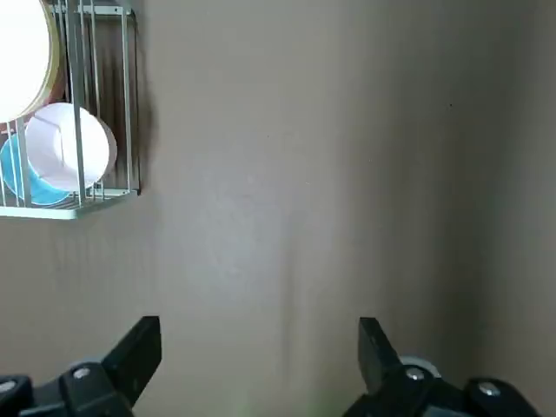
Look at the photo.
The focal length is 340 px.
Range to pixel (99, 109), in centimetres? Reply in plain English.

Estimated at 55.7 centimeters.

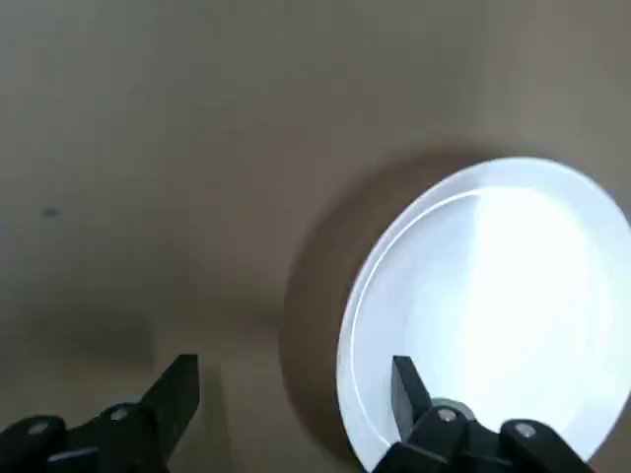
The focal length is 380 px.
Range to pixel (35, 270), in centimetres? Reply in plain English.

Estimated at 14.8 centimeters.

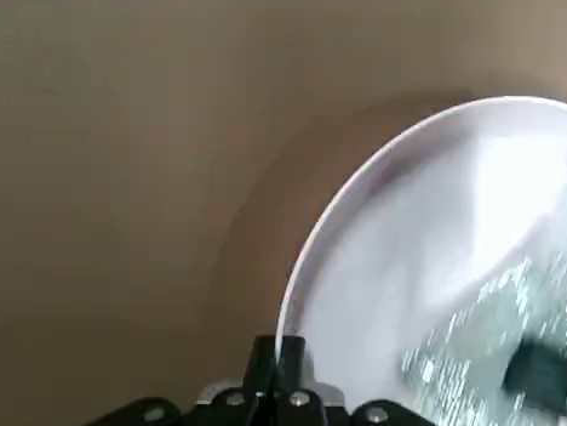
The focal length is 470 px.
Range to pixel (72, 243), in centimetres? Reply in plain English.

Estimated at 14.6 centimeters.

